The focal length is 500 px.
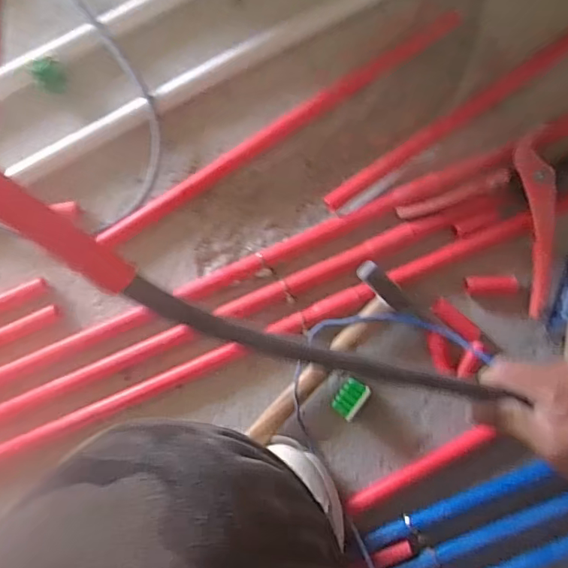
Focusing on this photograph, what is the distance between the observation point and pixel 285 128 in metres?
0.592

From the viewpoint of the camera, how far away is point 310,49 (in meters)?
0.610

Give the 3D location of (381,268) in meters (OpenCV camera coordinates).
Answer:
(0.113, -0.018, 0.578)

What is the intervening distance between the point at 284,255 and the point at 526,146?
0.977 ft

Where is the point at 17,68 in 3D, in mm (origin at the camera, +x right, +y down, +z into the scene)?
(-327, -264, 613)

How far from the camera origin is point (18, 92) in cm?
62.6

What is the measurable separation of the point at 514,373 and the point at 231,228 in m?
0.356

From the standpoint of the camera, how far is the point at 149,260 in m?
0.614

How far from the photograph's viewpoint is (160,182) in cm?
60.5

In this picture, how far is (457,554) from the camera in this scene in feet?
1.897

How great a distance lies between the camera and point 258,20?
618mm

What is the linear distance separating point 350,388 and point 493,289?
0.201 meters

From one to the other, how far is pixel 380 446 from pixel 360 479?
0.046 meters

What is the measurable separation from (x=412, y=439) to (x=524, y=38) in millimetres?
497

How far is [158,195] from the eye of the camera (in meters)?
0.604

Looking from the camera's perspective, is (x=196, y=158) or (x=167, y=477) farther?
(x=196, y=158)

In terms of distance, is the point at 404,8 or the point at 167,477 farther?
the point at 404,8

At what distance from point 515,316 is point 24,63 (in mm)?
664

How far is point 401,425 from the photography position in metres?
0.590

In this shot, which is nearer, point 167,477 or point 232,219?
point 167,477

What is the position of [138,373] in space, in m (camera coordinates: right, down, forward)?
(-0.177, 0.108, 0.606)
